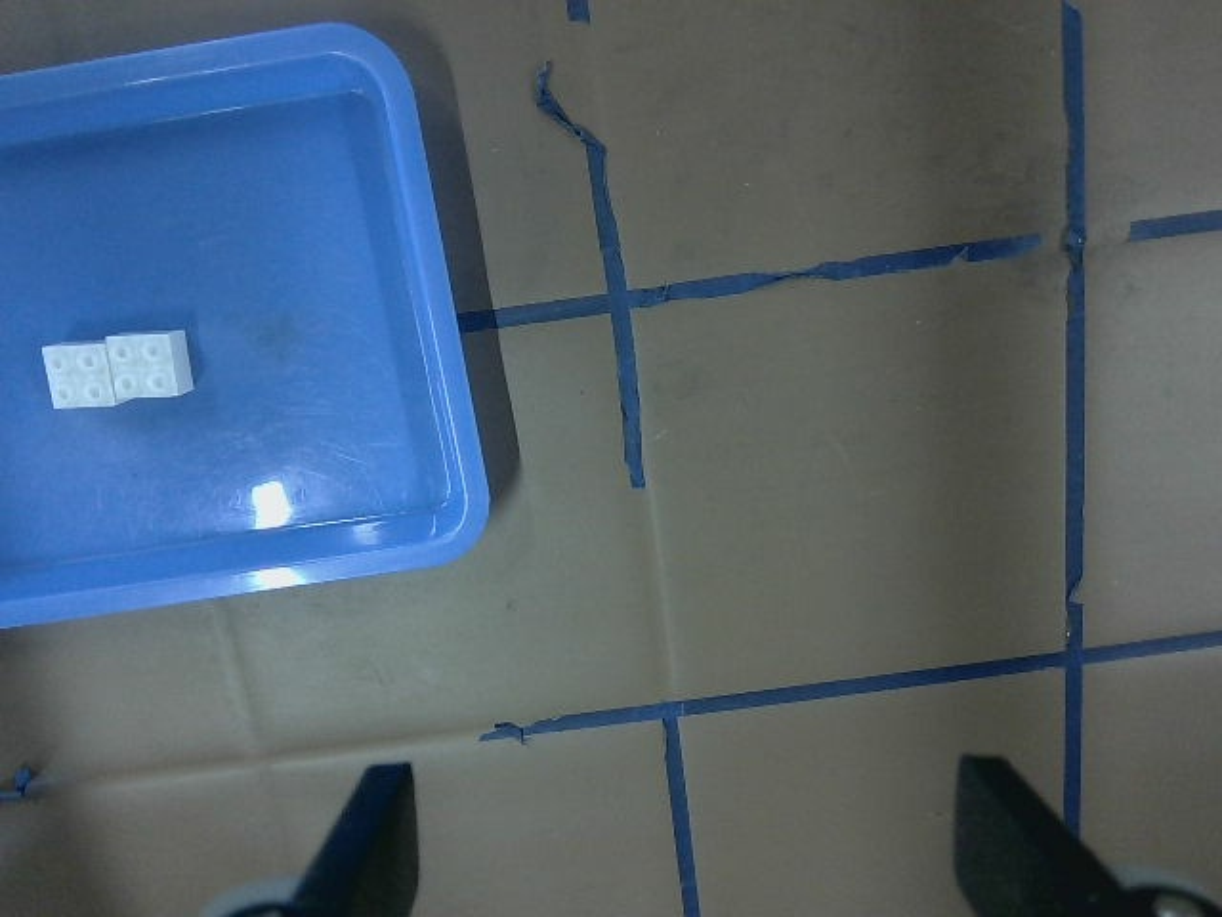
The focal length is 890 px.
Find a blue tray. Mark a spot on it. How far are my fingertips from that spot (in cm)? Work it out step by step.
Where the fingertips would meet: at (680, 778), depth ≈ 16.0 cm
Blue tray: at (231, 191), depth ≈ 44.5 cm
Ahead = object depth - fingertip depth = 44.5 - 16.0 = 28.5 cm
Right of the fingertips ≈ -20.4 cm
Down from the fingertips ≈ -19.1 cm
Total distance = √(ahead² + right² + down²) = √(28.5² + (-20.4)² + (-19.1)²) = 39.9 cm
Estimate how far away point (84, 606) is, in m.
0.471
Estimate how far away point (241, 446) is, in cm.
47.8
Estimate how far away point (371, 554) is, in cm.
46.6
